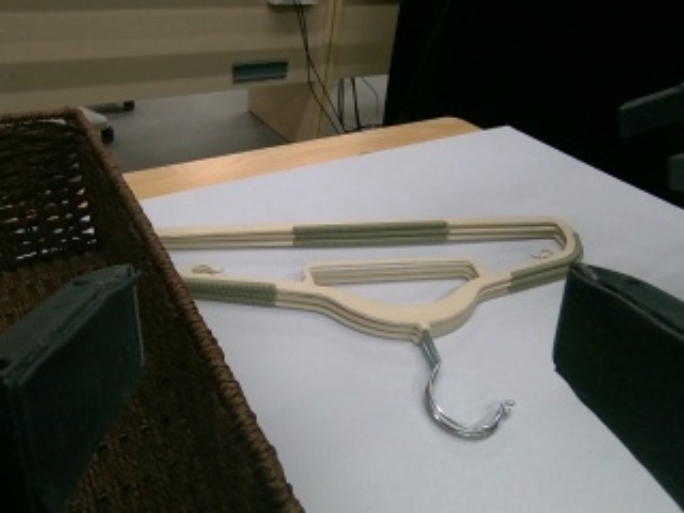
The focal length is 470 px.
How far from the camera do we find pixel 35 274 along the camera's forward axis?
0.328 metres

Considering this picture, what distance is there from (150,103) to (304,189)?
6.448ft

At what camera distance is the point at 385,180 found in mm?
538

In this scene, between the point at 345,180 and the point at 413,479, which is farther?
the point at 345,180

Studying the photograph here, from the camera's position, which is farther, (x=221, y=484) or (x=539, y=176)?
(x=539, y=176)

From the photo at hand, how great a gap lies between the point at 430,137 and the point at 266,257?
41.2cm

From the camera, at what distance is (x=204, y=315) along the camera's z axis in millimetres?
332

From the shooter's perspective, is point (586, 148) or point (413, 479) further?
point (586, 148)

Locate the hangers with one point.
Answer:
(381, 283)

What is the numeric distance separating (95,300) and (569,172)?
25.93 inches

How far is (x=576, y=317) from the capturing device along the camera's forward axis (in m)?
0.096

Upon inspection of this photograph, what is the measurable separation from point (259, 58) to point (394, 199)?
4.045ft

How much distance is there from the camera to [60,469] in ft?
0.201

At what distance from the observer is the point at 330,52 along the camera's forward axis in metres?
1.654

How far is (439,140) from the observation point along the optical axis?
0.654 metres

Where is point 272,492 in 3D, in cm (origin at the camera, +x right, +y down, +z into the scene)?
(-1.9, 6.4, 12.4)

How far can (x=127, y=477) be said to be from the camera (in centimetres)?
22.7

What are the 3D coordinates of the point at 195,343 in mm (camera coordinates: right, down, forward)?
(-52, 31, 161)
